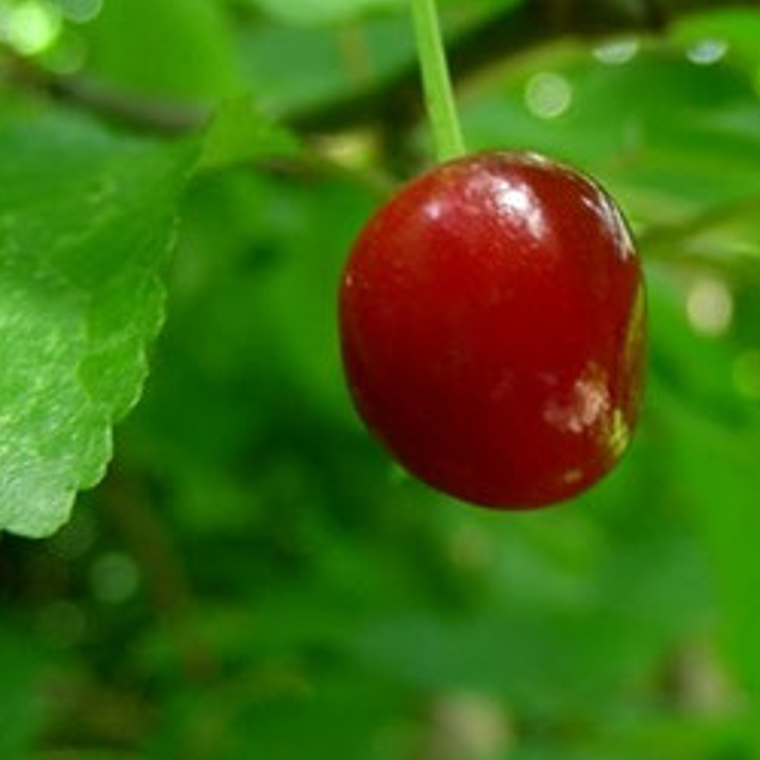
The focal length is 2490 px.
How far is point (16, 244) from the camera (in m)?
0.147
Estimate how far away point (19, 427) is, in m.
0.133
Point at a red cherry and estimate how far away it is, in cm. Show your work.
Pixel: (497, 329)
Edges: (475, 156), (518, 506)
Apparent size = √((518 - 475)² + (506 - 156)²) = 353 px
Actual size ≈ 1.9 cm
Distance = focal length × actual size / apparent size = 2490 × 1.9 / 353 = 13.4 cm
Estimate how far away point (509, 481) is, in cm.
13.4
